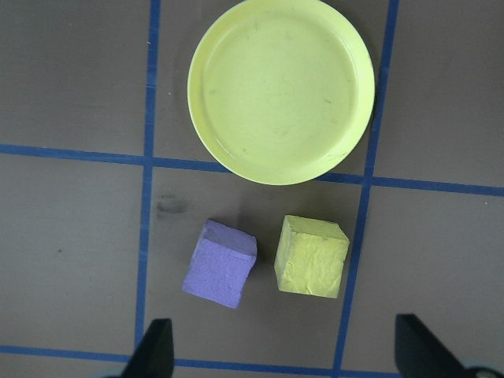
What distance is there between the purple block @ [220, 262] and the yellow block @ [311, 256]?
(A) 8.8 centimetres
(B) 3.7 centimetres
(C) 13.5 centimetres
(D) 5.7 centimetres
A
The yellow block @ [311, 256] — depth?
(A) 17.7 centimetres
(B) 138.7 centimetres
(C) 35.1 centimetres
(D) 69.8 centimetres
C
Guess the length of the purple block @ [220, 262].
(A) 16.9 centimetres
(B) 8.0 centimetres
B
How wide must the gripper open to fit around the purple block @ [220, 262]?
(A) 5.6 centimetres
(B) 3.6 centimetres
A
